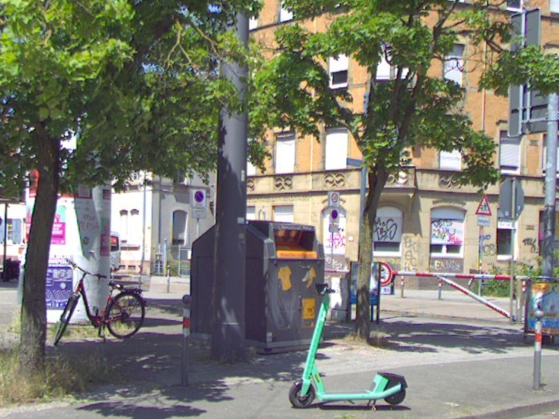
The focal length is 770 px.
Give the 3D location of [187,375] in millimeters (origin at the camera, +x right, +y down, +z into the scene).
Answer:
(-1039, 1791, 8427)

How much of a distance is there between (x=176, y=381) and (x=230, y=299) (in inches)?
70.7

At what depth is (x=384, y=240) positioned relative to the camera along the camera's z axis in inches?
1298

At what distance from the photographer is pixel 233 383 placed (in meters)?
8.24

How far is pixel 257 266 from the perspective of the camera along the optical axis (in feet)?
34.4

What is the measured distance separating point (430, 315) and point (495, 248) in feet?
51.6

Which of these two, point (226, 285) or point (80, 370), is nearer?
point (80, 370)

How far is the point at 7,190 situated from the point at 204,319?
176 inches

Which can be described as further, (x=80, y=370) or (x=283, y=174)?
(x=283, y=174)

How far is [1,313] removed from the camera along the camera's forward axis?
1445 cm

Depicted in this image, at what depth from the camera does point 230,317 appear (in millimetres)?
9714

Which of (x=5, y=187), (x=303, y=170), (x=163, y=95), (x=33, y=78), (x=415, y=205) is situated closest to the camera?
(x=33, y=78)

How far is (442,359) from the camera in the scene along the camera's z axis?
1087 cm

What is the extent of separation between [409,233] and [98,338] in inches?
905

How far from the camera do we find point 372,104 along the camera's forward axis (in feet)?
41.8

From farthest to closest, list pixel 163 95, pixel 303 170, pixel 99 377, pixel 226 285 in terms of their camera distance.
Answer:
pixel 303 170 → pixel 226 285 → pixel 163 95 → pixel 99 377

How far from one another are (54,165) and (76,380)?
305 cm

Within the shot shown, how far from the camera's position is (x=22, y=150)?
8918mm

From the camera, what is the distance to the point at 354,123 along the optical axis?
12576 millimetres

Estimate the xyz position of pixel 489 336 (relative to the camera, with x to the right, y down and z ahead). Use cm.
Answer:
(379, 226, 1439)

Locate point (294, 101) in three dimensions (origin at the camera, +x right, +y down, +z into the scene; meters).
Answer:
(0.19, -1.53, 11.59)

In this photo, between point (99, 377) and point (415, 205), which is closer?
point (99, 377)

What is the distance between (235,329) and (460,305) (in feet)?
48.8
